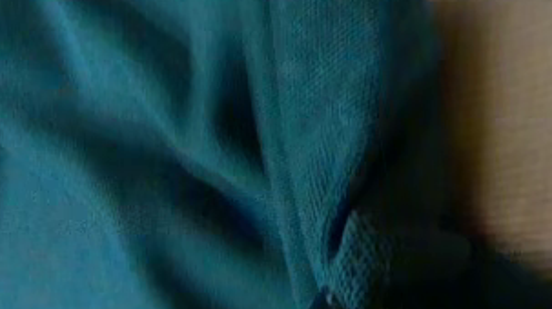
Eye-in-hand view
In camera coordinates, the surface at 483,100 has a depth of 5.0 inches.
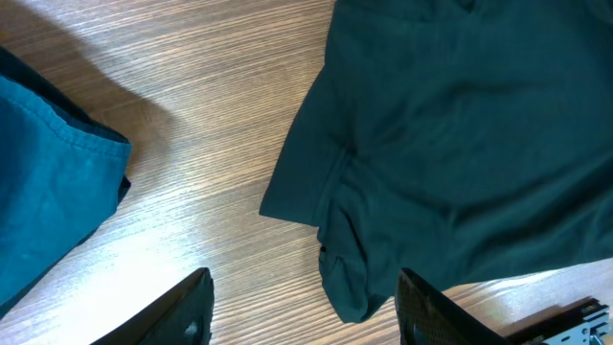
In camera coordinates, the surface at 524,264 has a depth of 16.4 inches.
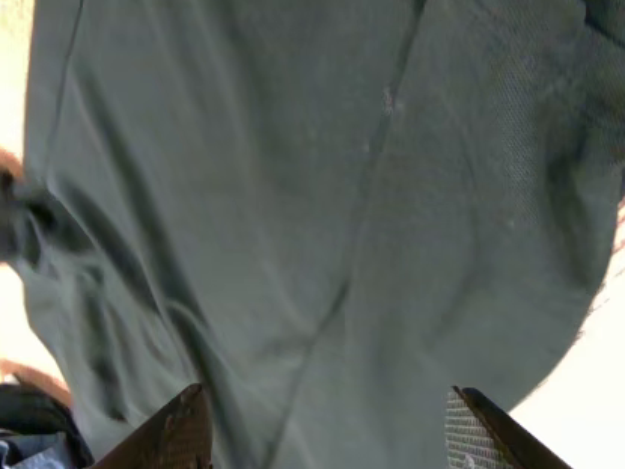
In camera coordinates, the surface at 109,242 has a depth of 14.1 inches.
